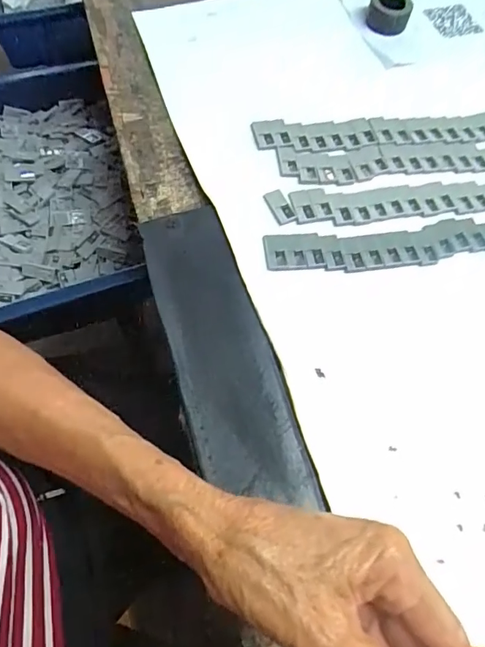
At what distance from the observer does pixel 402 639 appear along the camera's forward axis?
0.199 meters

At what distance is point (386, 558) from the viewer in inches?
7.31

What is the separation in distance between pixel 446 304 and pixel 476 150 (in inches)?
5.76

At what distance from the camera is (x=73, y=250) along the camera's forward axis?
461 mm

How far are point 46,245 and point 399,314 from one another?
1.080ft

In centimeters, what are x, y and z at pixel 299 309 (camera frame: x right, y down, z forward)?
(3.7, -0.9, 31.4)

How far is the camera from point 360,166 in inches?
14.50

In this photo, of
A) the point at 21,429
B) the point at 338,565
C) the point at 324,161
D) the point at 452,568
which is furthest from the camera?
the point at 324,161

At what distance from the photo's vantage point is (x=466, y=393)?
30.2 cm

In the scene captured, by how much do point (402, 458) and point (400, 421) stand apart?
0.022 m

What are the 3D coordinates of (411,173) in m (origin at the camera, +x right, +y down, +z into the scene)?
(0.130, -0.116, 0.370)

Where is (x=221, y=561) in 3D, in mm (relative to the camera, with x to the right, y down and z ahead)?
(-8, 89, 183)

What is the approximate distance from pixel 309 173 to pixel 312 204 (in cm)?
2.8

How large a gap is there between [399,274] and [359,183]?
81 millimetres

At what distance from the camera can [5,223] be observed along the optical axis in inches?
18.32

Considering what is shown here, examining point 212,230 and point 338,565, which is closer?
point 338,565

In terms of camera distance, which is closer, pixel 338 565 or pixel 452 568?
pixel 338 565

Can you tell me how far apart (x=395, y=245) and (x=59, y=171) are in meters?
0.359

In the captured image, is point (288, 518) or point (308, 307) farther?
point (308, 307)

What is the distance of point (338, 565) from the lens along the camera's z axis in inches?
7.19

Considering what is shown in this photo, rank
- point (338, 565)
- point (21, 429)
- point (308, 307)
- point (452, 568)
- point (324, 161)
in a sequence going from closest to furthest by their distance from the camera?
point (338, 565)
point (21, 429)
point (452, 568)
point (308, 307)
point (324, 161)

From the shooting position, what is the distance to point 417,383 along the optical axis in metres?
0.303

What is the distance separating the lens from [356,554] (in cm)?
18.6
